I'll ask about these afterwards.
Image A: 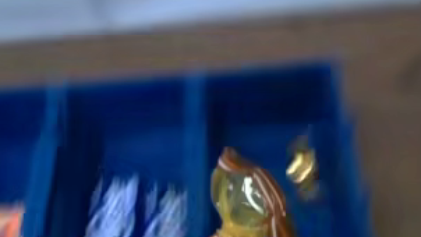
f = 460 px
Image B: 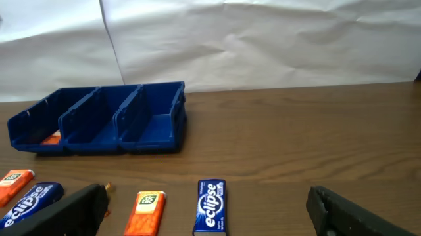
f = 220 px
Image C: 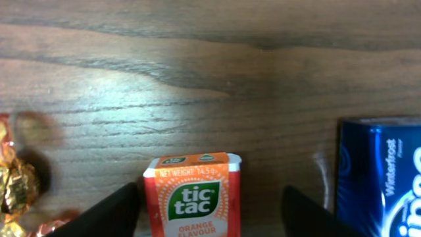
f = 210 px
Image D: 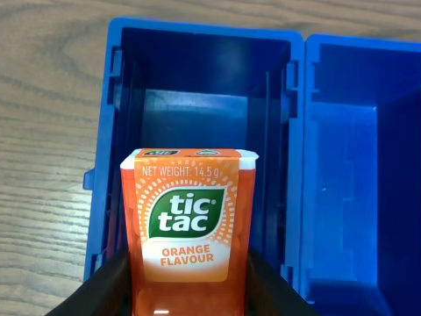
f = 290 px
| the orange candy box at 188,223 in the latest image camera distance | 3.3 inches |
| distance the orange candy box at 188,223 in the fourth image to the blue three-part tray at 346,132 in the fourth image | 7.4 inches |
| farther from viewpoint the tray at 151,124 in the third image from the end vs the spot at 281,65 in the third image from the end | the spot at 281,65 in the third image from the end |
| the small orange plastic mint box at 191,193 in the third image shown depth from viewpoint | 3.3 inches |
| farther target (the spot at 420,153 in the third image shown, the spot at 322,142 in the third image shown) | the spot at 322,142 in the third image shown |
